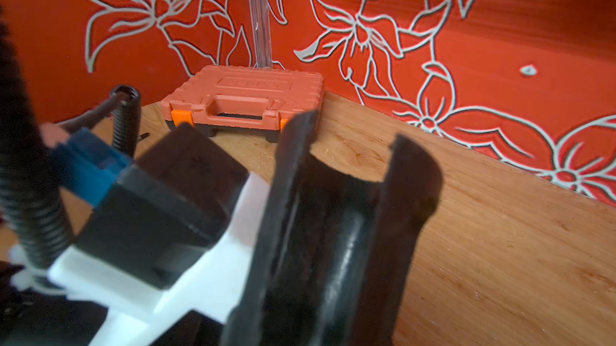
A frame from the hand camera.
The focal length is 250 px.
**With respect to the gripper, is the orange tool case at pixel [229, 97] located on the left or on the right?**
The answer is left.

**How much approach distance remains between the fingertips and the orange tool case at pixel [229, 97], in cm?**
It's 39.0 centimetres.

